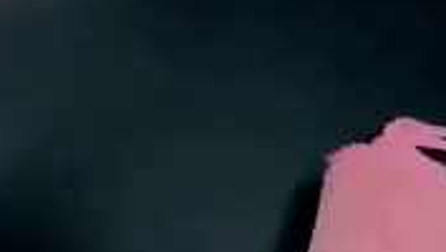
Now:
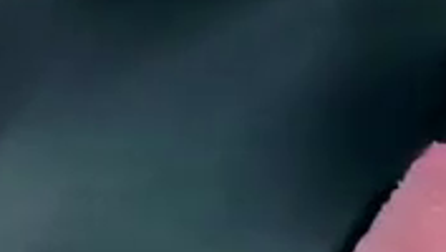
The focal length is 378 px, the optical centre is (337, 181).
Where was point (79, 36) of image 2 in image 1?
[130, 174]
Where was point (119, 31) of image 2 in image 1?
[210, 205]
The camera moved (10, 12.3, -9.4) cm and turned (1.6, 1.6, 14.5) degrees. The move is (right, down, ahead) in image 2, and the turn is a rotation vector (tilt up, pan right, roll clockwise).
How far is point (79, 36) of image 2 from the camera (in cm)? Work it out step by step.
Same point in image 1: (130, 174)
Lens distortion: too large to triangulate
Depth by eye ≈ 22.6 cm
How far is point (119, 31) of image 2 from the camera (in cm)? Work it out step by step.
Same point in image 1: (210, 205)
Lens distortion: too large to triangulate
Depth by eye ≈ 22.2 cm
